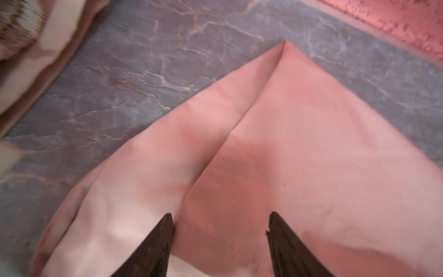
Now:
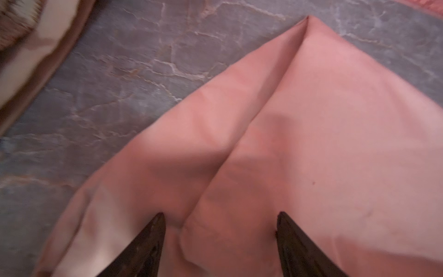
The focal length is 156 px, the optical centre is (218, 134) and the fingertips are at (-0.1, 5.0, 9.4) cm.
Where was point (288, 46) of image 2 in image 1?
[266, 67]
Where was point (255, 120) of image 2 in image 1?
[235, 129]
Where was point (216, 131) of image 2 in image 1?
[197, 138]
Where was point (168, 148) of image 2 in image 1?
[155, 151]
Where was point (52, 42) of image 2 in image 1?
[53, 53]
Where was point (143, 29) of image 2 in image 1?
[137, 44]
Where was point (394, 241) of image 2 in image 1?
[349, 235]
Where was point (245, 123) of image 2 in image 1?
[223, 132]
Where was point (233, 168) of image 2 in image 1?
[215, 170]
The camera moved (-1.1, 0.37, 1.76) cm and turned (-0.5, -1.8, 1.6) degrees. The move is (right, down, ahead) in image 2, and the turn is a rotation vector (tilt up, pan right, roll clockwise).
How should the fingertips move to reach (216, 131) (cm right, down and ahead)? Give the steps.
Match in image 1: (197, 138)
Lens distortion: small
Corrected for the turn = (197, 138) rotated by (0.5, 1.8, -1.6) degrees = (202, 137)
Shift in x = 202 - 216 = -14 px
Pixels from centre = 202 - 218 = -16 px
Depth = (focal length × move right - pixels from centre × move ahead) / shift = (156 × (-1.1) - (-16) × 1.76) / (-14) = (-171.6 - (-28.16)) / (-14) = -143.44 / (-14) = 10.2 cm
Right of the camera = (x - centre x) × depth / focal length = (216 - 218) × 10.2 / 156 = -0.1 cm
Down from the camera = (y - centre y) × depth / focal length = (131 - 134) × 10.2 / 156 = -0.2 cm
From the fingertips = (right, down, depth) - fingertips = (-0.1, -0.2, 10.2) - (-0.1, 5.0, 9.4) = (0.0, -5.2, 0.8) cm
Between the fingers? no
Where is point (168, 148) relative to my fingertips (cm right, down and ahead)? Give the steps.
Match in image 1: (155, 151)
Lens distortion: small
Corrected for the turn = (155, 151) rotated by (0.5, 1.8, -1.6) degrees = (161, 151)
Shift in x = 161 - 168 = -7 px, too small to triangulate
Depth ≈ 10.2 cm
Right of the camera = (x - centre x) × depth / focal length = (168 - 218) × 10.2 / 156 = -3.3 cm
Down from the camera = (y - centre y) × depth / focal length = (148 - 134) × 10.2 / 156 = 0.9 cm
From the fingertips = (right, down, depth) - fingertips = (-3.3, 0.9, 10.2) - (-0.1, 5.0, 9.4) = (-3.2, -4.1, 0.8) cm
Between the fingers? no
